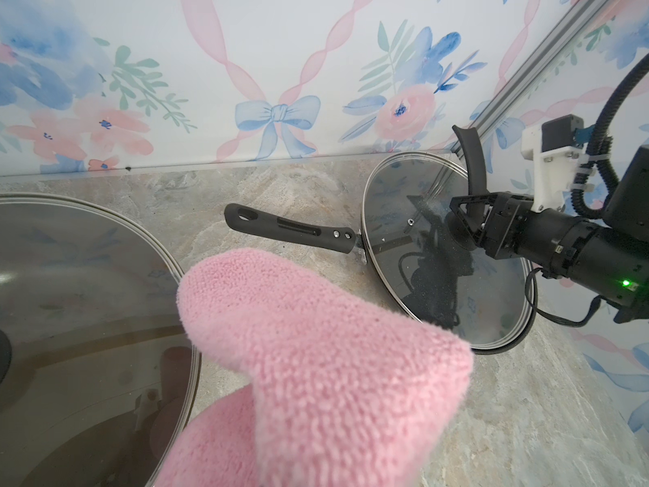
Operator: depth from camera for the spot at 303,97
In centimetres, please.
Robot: 44.8
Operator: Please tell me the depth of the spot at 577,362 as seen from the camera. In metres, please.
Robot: 0.510
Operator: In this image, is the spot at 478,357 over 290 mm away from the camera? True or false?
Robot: True
